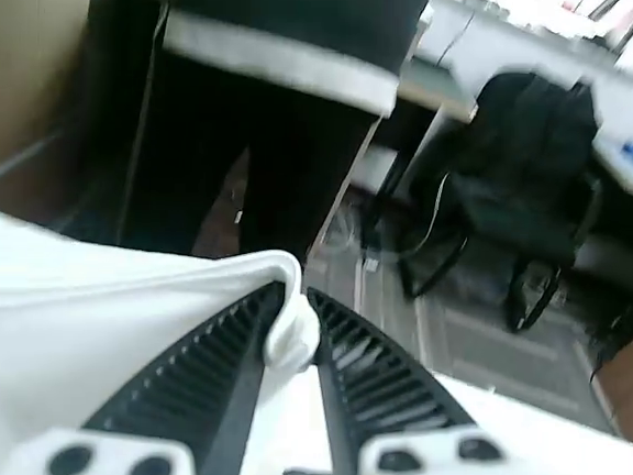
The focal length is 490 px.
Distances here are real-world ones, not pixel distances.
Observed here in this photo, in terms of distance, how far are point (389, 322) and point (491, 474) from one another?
1.56 m

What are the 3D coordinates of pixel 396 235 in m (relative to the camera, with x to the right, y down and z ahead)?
(0.322, -0.007, 1.995)

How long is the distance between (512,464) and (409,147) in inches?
64.18

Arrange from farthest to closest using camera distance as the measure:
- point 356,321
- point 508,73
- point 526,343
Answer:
point 526,343, point 508,73, point 356,321

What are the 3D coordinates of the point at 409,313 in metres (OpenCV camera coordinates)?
(0.311, 0.255, 1.660)

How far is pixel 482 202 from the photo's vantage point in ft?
4.97

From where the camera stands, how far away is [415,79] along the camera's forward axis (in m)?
1.33

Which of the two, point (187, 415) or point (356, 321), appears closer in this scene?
point (187, 415)

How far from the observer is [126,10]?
1768 mm

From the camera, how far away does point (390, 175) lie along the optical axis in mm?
1844

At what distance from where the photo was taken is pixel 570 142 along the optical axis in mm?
1423

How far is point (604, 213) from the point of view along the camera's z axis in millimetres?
1544

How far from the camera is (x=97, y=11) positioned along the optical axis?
1.64 m

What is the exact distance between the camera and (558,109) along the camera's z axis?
1394 millimetres

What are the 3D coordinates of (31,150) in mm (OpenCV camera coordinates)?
(-950, -292, 1661)

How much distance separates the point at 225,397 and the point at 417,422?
0.115 ft

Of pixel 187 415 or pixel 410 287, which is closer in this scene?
pixel 187 415

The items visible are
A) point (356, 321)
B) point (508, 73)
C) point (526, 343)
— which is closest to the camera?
point (356, 321)

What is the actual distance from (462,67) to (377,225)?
70.3 centimetres

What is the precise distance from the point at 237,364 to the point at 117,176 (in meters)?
2.18

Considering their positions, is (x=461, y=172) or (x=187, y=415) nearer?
(x=187, y=415)

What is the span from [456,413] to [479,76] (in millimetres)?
1621

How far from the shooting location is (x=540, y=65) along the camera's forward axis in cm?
149.5
